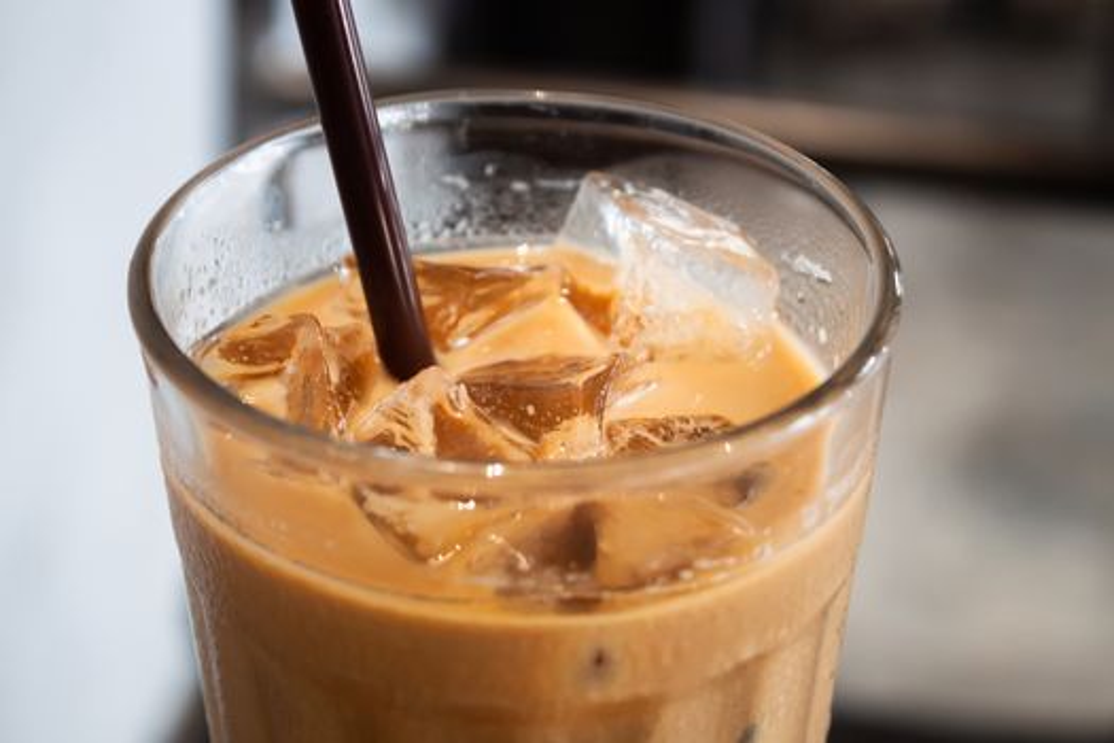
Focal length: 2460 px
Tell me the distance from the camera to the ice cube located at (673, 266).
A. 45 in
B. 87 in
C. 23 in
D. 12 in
D

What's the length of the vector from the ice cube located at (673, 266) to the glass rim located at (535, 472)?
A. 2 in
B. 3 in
B

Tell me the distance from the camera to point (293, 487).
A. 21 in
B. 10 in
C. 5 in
B

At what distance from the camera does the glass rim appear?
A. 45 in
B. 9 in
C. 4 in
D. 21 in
B

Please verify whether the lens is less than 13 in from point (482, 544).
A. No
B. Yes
B

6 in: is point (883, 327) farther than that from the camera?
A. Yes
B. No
A

